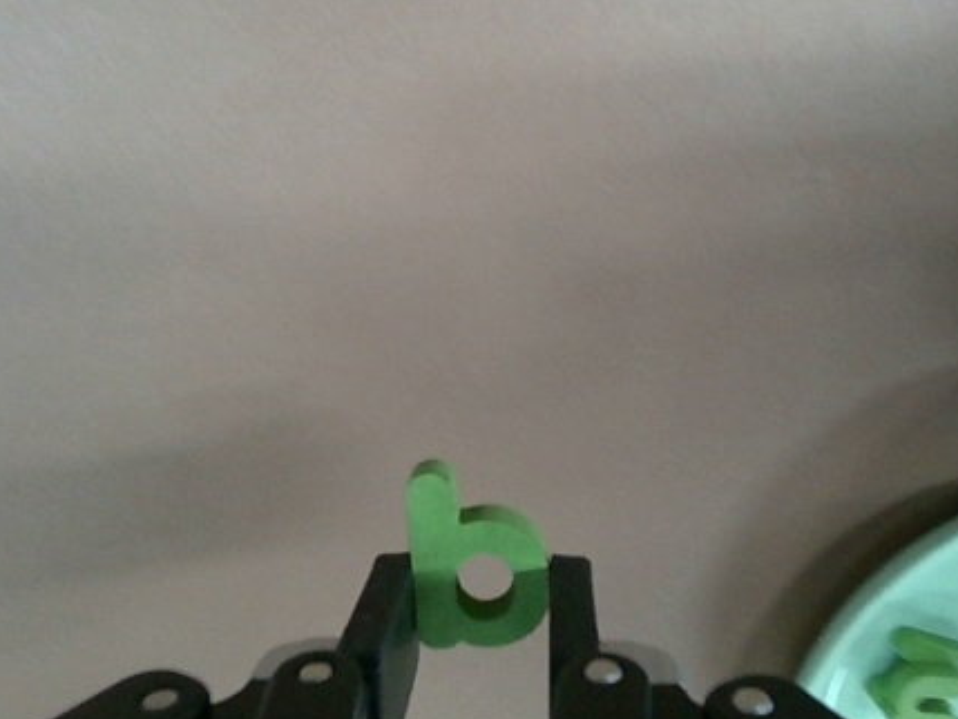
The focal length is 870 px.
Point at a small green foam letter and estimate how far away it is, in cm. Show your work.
Location: (449, 534)
Opposite edges: (412, 553), (548, 553)
Apparent size = 548 - 412 = 136 px
True size ≈ 2.4 cm
Depth = focal length · true size / apparent size = 870 · 2.4 / 136 = 15.4 cm
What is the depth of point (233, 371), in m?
0.247
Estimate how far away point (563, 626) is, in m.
0.134
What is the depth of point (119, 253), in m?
0.234
